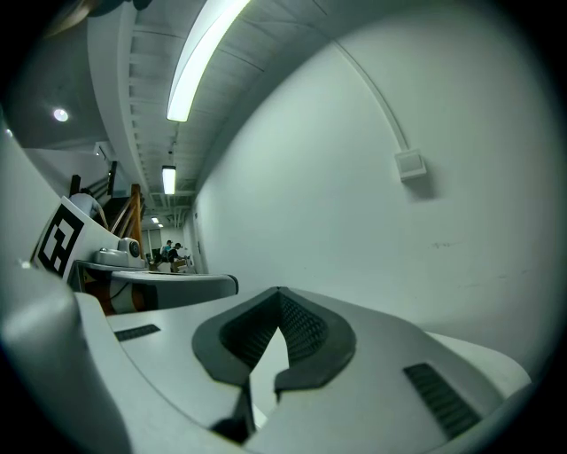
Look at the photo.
Which has the larger distance to the camera, pixel x=392, y=195 or pixel x=198, y=137?

pixel x=198, y=137

Depth order question: does pixel x=268, y=107 come after pixel x=159, y=205 going away from the camera? True or false?

false

Pixel x=329, y=102 vs pixel x=246, y=153, which is nearer the lens?

pixel x=329, y=102

Give an estimate of the distance between pixel x=268, y=107 and pixel x=392, y=195. Report lengths in mm. Leave out the unit.

957

What is the distance between the camera and pixel x=285, y=269, in mm? Leave out the unit.

782

Estimate the true distance between pixel x=285, y=269 and pixel x=246, y=153. Report lengths in mm. Leave out the unit.

931

